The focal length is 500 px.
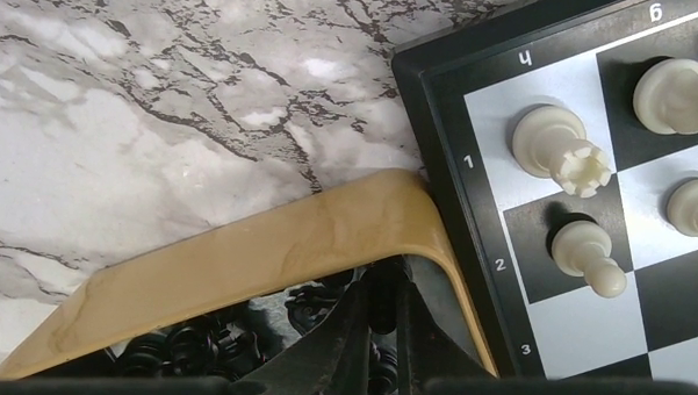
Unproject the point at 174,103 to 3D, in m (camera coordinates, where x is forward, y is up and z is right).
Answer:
(0.142, 0.025, -0.046)

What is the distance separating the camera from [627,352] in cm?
14.5

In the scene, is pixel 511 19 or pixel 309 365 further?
pixel 511 19

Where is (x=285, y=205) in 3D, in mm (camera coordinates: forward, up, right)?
(150, -2, -18)

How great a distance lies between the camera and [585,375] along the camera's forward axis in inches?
5.86

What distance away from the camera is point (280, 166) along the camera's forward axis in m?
0.146

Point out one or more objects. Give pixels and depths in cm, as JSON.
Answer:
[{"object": "box wall", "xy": [261, 246], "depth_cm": 12.4}]

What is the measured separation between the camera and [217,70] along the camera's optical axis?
0.138 m

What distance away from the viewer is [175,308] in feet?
0.361

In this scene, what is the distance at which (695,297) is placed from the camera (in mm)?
137

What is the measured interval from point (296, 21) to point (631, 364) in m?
0.141

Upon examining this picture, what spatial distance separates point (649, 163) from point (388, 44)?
0.075 metres

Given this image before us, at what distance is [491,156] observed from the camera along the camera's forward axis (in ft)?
0.410

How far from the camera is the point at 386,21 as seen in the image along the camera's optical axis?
13.1 cm

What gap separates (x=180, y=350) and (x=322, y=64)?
0.092 metres

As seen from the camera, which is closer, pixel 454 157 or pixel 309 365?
pixel 309 365

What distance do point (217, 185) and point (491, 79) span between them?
0.081 m
